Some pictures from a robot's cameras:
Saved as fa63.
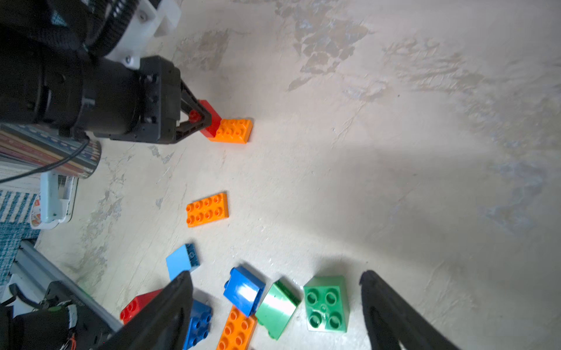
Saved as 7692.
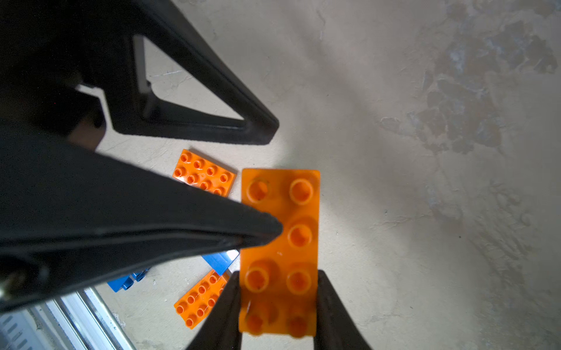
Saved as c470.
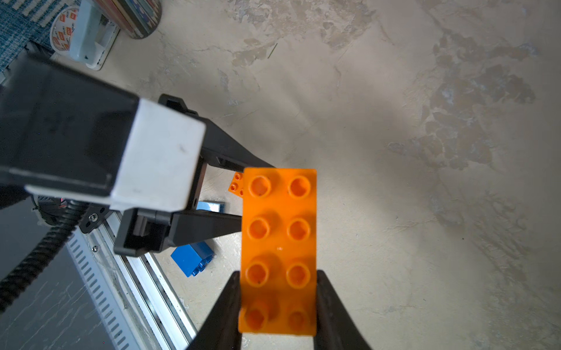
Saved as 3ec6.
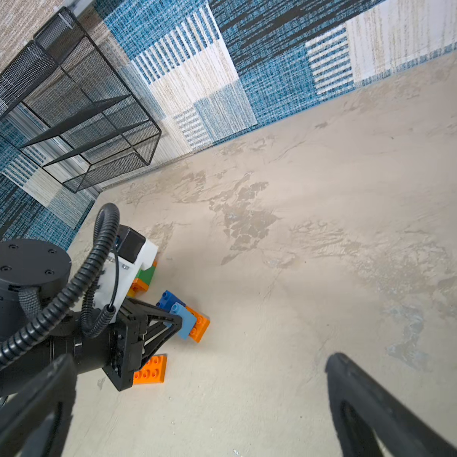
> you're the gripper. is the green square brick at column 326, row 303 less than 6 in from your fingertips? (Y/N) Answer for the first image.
Y
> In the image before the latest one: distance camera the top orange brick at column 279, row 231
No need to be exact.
From where the picture was taken, the top orange brick at column 279, row 231 is about 3 in away.
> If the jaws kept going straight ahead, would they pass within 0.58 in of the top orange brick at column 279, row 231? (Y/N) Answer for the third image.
N
